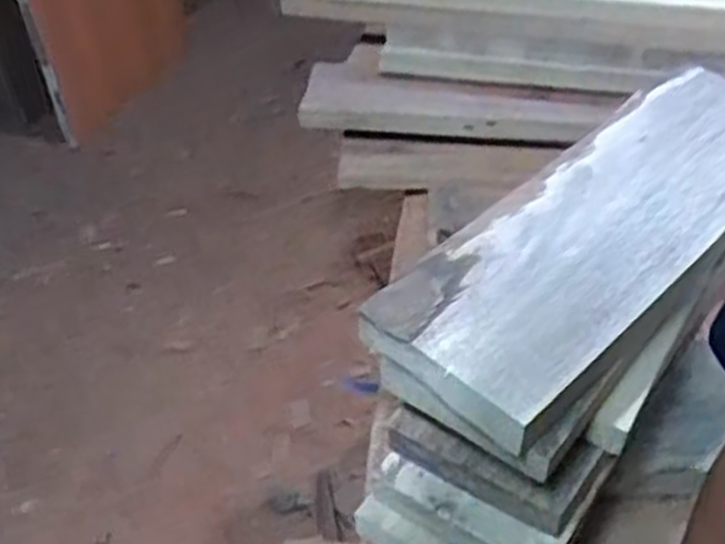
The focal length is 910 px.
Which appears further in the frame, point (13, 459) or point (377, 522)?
point (13, 459)

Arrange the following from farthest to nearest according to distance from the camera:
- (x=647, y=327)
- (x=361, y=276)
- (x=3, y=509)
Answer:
(x=361, y=276) → (x=3, y=509) → (x=647, y=327)

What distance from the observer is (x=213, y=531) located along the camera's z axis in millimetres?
1734

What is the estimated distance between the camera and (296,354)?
6.745 feet

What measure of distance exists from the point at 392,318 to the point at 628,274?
0.590 ft

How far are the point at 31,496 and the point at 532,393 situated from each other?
58.50 inches

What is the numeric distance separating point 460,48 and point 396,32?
0.08 meters

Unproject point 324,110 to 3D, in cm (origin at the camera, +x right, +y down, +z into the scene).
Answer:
(-4.7, -19.8, 111.1)

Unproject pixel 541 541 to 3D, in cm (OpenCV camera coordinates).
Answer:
(12.6, 18.9, 63.7)

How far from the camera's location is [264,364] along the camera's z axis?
2063mm

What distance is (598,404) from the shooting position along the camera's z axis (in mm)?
636

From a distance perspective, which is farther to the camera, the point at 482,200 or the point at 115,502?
the point at 115,502

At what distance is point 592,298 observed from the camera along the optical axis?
637mm

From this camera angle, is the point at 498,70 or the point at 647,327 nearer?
the point at 647,327

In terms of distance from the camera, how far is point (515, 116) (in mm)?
1078

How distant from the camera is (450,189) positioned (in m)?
1.10

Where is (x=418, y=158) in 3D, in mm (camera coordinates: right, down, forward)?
(68, -138, 1098)

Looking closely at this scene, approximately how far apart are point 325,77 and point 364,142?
0.12m

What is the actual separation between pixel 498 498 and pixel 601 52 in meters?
0.59

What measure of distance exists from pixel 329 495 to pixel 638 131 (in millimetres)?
1185

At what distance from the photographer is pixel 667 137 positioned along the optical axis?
0.79m

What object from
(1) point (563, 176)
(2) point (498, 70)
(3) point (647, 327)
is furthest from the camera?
(2) point (498, 70)

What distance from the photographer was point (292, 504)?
5.833ft
